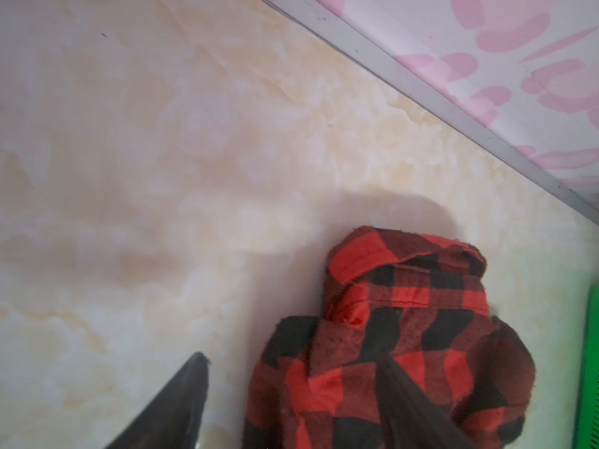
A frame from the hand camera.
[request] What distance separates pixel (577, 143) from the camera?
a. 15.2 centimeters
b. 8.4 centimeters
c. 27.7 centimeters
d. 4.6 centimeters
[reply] c
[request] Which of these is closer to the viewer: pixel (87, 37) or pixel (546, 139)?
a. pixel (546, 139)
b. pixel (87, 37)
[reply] b
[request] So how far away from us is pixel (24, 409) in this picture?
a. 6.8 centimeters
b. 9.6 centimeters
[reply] b
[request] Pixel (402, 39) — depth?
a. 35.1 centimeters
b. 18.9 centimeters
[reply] b
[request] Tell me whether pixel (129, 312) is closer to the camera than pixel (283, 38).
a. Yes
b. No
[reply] a
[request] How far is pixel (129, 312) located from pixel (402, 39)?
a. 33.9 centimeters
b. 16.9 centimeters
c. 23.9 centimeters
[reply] c
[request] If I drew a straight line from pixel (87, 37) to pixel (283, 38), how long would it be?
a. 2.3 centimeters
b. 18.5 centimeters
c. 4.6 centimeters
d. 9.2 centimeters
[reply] d
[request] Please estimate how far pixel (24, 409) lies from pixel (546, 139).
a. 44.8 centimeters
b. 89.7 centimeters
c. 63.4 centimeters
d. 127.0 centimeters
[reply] a
